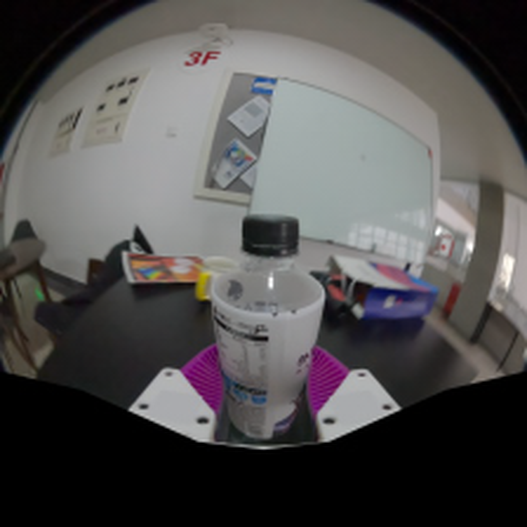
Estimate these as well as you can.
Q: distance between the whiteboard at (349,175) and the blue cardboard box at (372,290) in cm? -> 69.3 cm
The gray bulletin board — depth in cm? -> 104.6 cm
